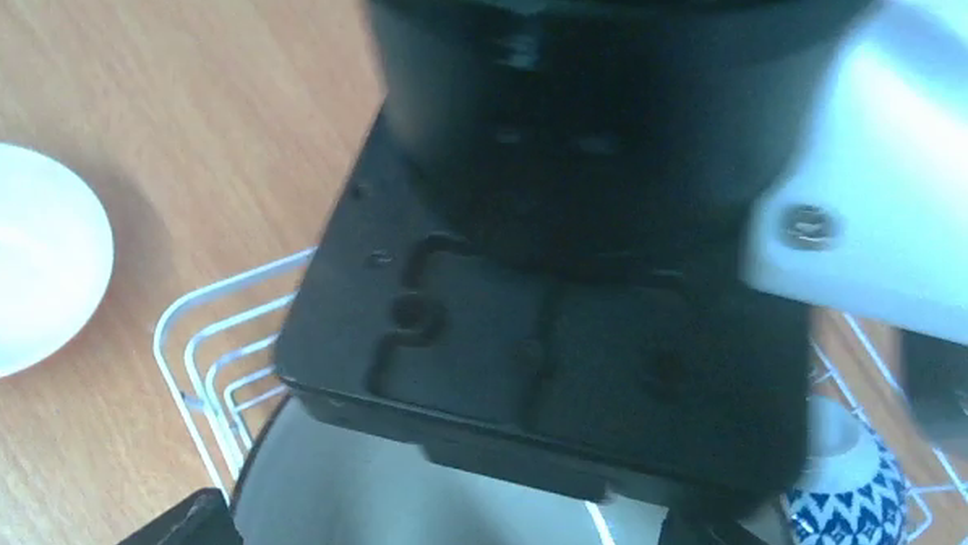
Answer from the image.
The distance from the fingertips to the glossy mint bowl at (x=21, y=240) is 320 millimeters.
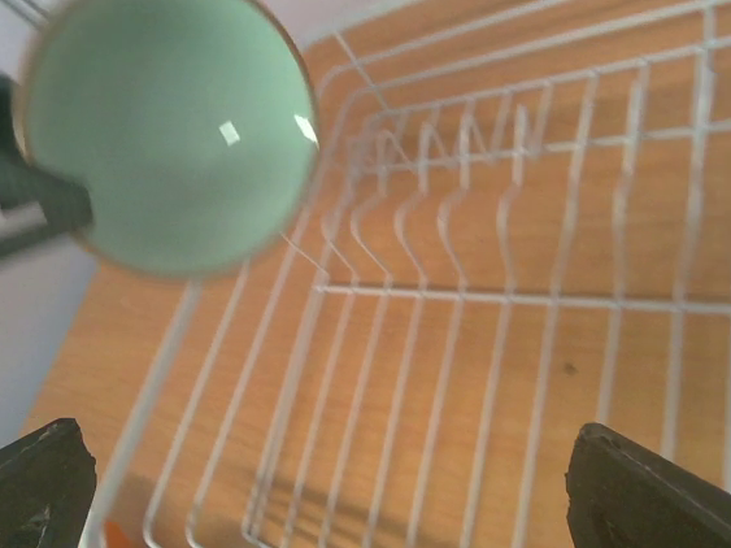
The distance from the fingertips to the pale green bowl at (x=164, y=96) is 184 millimeters.
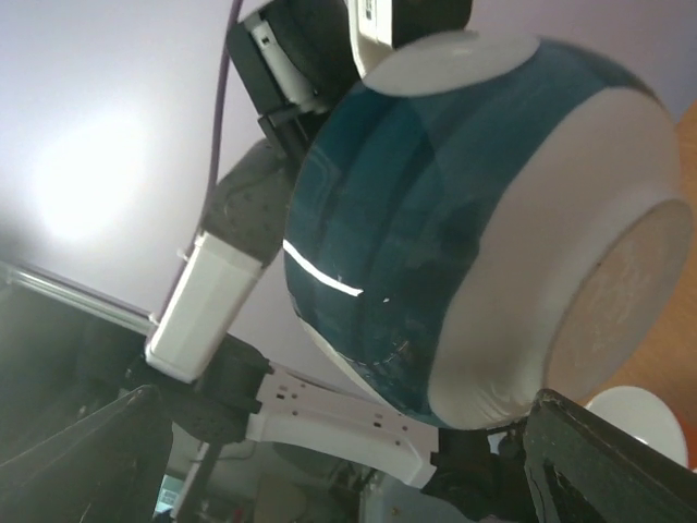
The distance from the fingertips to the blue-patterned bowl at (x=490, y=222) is 51 millimeters.
